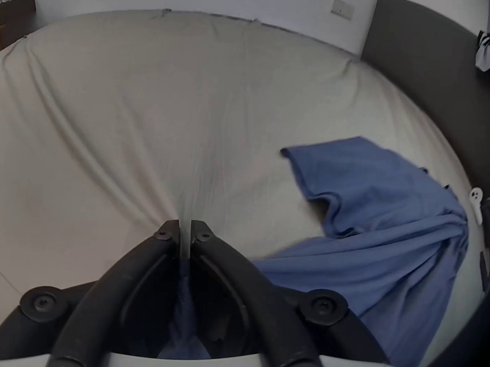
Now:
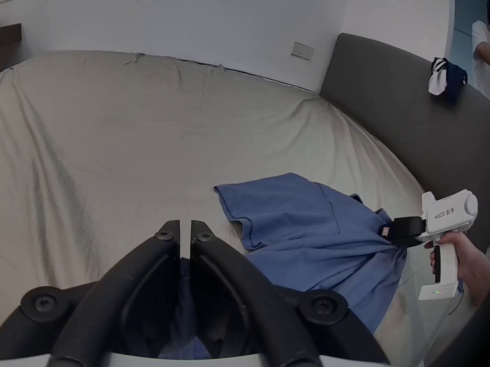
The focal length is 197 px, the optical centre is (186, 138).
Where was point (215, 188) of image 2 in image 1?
[284, 151]
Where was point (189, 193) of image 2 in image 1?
[249, 158]
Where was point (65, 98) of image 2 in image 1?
[81, 53]
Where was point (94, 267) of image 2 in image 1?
hidden
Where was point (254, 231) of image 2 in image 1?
[341, 211]
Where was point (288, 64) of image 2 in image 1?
[328, 22]
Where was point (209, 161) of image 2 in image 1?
[269, 116]
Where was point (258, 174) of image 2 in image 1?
[328, 136]
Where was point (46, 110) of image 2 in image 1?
[59, 67]
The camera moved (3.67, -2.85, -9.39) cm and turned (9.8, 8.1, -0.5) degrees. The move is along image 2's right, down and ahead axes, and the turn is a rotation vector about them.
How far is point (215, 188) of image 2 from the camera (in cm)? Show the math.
Same point in image 1: (284, 151)
Lens distortion: too large to triangulate
Depth ≈ 32.6 cm
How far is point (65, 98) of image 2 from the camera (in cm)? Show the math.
Same point in image 1: (81, 53)
Lens distortion: too large to triangulate
Depth ≈ 51.5 cm
